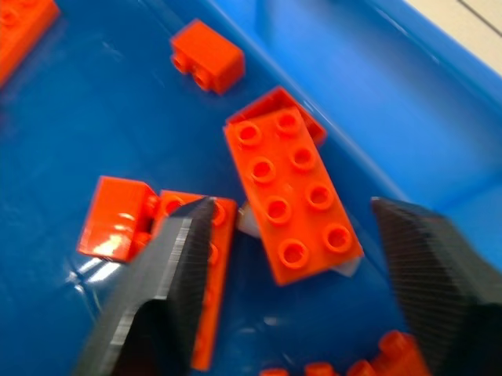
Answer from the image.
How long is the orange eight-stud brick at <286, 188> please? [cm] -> 6.0 centimeters
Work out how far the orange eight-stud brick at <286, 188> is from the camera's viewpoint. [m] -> 0.110 meters
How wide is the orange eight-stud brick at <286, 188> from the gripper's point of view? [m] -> 0.030 meters
